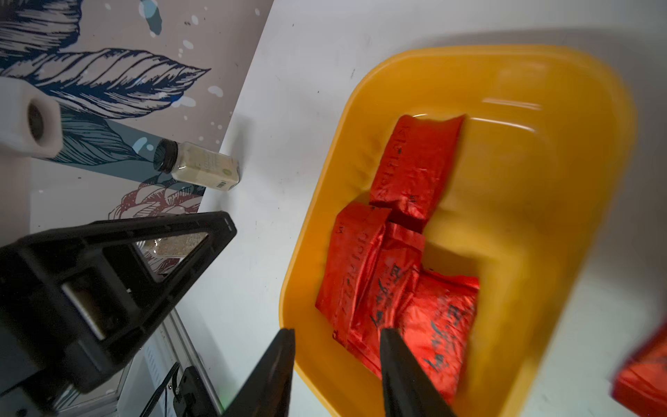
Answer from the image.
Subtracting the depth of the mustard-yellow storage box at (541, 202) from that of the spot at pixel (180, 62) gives 0.24m.
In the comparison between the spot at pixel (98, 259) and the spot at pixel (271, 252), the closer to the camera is the spot at pixel (98, 259).
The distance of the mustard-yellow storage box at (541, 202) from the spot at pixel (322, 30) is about 0.32m.
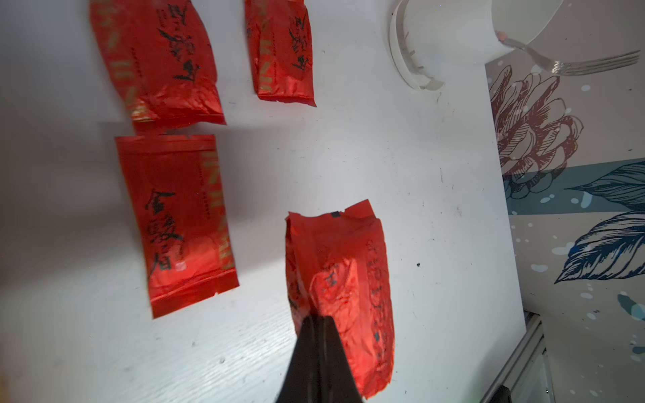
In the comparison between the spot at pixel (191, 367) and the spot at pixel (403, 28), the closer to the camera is the spot at pixel (191, 367).
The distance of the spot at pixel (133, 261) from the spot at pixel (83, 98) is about 0.10m.
